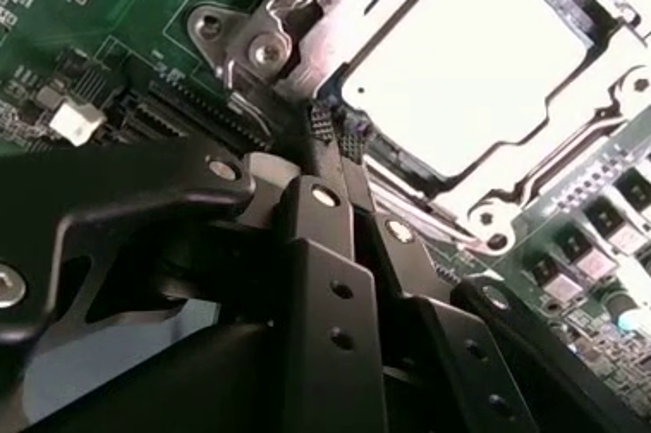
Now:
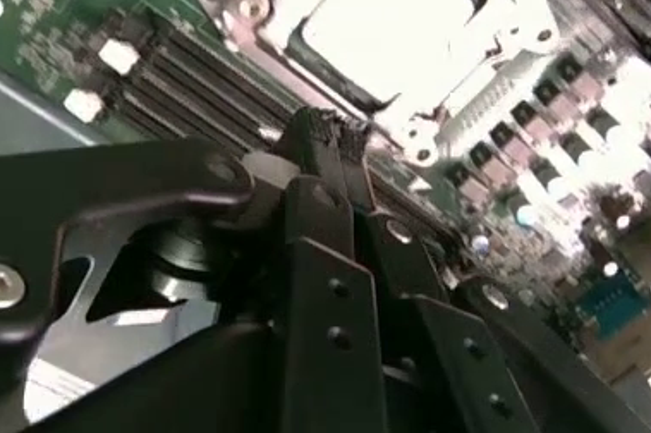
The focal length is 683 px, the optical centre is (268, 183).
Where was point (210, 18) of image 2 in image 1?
[207, 62]
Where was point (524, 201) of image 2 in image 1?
[628, 302]
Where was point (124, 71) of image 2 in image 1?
[83, 139]
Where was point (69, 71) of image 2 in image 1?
[13, 132]
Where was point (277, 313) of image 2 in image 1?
on the gripper
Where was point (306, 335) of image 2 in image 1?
on the gripper
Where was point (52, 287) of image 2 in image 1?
on the gripper
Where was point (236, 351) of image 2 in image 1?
on the gripper
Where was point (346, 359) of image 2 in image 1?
on the gripper
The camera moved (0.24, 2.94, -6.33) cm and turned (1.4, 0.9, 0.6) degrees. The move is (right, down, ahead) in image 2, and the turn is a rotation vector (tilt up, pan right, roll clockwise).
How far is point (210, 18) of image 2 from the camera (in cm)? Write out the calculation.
In image 1: (207, 62)
Lens distortion: small
Without the rotation = (207, 62) rotated by (-1.4, -0.9, -0.6) degrees = (195, 80)
Disparity in y = 80 - 18 = 62 px
Pixels from centre = 80 - 183 = -103 px
Depth = (focal length * move down - pixels from centre * move ahead) / disparity = (683 * 2.94 - (-103) * (-6.33)) / 62 = (2008.02 - 651.99) / 62 = 1356.03 / 62 = 21.9 cm
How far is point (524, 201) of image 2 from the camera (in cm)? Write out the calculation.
In image 1: (628, 302)
Lens distortion: small
Without the rotation = (628, 302) rotated by (-1.4, -0.9, -0.6) degrees = (617, 315)
Disparity in y = 315 - 201 = 114 px
Pixels from centre = 315 - 183 = 132 px
Depth = (focal length * move down - pixels from centre * move ahead) / disparity = (683 * 2.94 - 132 * (-6.33)) / 114 = (2008.02 - (-835.56)) / 114 = 2843.58 / 114 = 24.9 cm
